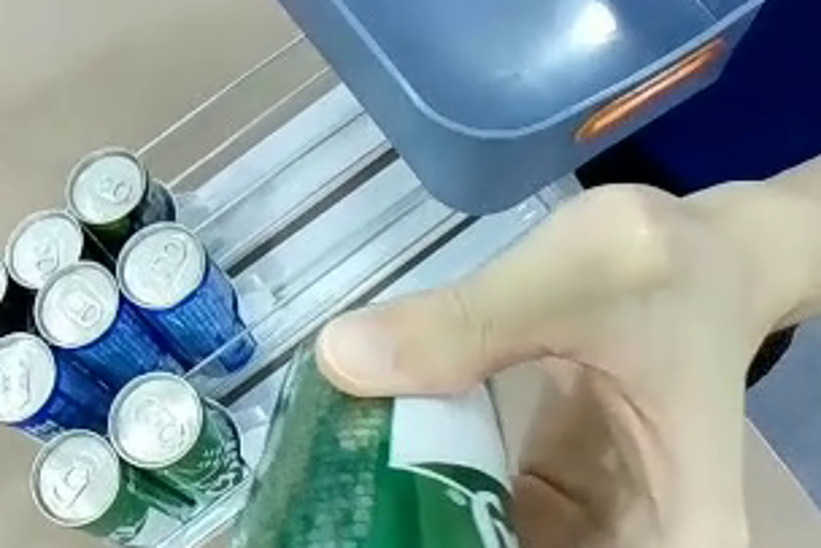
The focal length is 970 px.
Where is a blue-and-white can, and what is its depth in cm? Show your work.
Pixel: (171, 279)
Endpoints: (155, 328), (222, 273)
Size in pixels = sqrt((222 - 155)^2 + (328 - 273)^2) = 87 px
True size ≈ 4.9 cm
Distance = focal length * true size / size in pixels = 970 * 4.9 / 87 = 54.6 cm
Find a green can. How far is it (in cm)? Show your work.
Pixel: (171, 433)
Endpoints: (157, 477), (202, 400)
Size in pixels = sqrt((202 - 157)^2 + (477 - 400)^2) = 89 px
True size ≈ 4.7 cm
Distance = focal length * true size / size in pixels = 970 * 4.7 / 89 = 51.2 cm
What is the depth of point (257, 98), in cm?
72.5
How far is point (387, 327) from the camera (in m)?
0.206
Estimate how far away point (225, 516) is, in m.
0.614
